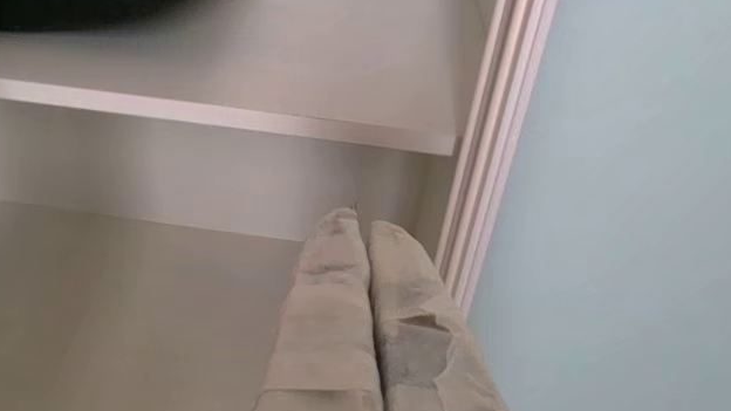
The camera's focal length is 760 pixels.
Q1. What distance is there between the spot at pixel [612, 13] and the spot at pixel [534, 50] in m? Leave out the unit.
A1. 0.050

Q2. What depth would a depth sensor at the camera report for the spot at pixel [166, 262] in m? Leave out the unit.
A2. 1.127

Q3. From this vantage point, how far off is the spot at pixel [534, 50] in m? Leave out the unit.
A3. 0.453

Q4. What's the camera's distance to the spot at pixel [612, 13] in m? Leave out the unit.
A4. 0.459

